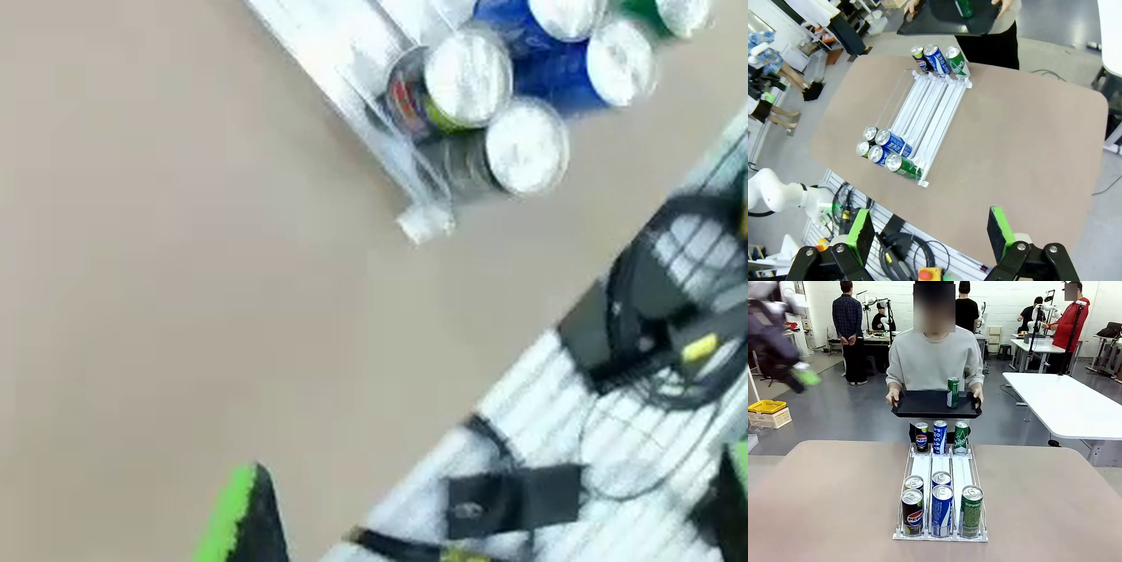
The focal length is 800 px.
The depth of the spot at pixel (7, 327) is 47 centimeters.
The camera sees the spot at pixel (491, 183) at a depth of 44 centimeters.
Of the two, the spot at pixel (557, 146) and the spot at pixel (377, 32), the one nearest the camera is the spot at pixel (557, 146).
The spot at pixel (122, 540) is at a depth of 50 centimeters.
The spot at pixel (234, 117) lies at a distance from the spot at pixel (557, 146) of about 21 centimeters.
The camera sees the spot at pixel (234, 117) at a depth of 51 centimeters.
